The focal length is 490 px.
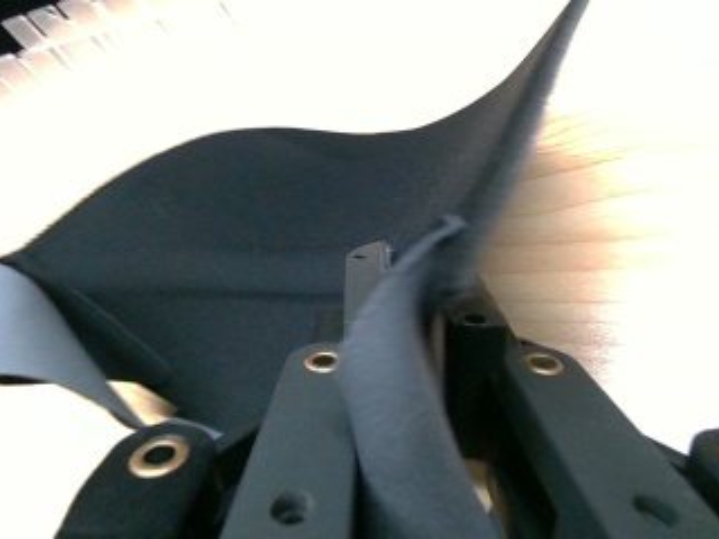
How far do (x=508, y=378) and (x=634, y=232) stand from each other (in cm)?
9.4

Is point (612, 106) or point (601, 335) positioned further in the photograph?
point (612, 106)

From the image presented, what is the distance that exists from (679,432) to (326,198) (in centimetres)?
14.2

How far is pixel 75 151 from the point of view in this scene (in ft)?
1.07

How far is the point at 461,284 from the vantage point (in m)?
0.09

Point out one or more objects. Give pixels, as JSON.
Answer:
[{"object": "black cloth", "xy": [228, 225]}]

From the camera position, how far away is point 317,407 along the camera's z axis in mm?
67

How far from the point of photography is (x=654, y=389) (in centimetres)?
11.6

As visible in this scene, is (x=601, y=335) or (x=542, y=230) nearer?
(x=601, y=335)

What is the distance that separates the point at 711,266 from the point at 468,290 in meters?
0.08

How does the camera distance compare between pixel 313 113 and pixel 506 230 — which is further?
pixel 313 113

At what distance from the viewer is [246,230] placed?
0.675 feet

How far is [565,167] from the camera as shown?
165 millimetres

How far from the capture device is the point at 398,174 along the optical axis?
0.646 feet

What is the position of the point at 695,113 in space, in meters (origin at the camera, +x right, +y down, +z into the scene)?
(0.111, -0.051, 0.158)

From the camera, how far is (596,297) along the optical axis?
0.14 m

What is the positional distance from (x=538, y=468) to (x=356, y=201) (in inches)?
5.77

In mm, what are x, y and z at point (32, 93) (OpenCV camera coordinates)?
(-202, -109, 303)
